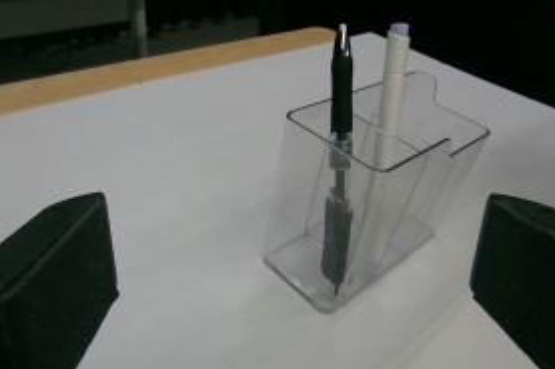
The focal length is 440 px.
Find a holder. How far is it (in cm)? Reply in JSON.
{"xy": [407, 165], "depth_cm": 20.0}
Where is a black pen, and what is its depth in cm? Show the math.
Pixel: (337, 207)
Opposite edges: (334, 285), (347, 33)
Size in the image = sqrt((347 - 334)^2 + (285 - 33)^2) = 252 px
Physical size: about 13.3 cm
Distance = focal length * physical size / size in the image = 440 * 13.3 / 252 = 23.2 cm
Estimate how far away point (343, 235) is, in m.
0.219
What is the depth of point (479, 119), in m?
0.482
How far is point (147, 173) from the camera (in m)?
0.340
